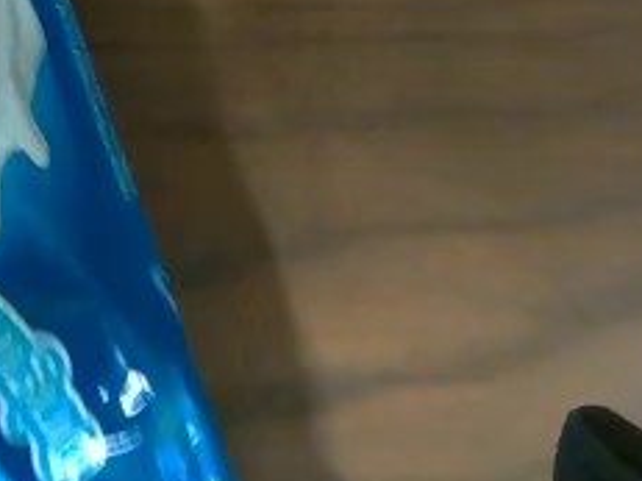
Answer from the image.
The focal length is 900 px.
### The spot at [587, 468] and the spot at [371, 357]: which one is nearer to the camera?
The spot at [587, 468]

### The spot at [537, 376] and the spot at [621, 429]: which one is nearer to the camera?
The spot at [621, 429]

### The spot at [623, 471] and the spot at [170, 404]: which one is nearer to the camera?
The spot at [623, 471]

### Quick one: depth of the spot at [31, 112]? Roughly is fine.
Around 10 cm

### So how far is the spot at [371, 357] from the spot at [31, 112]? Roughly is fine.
Around 7 cm

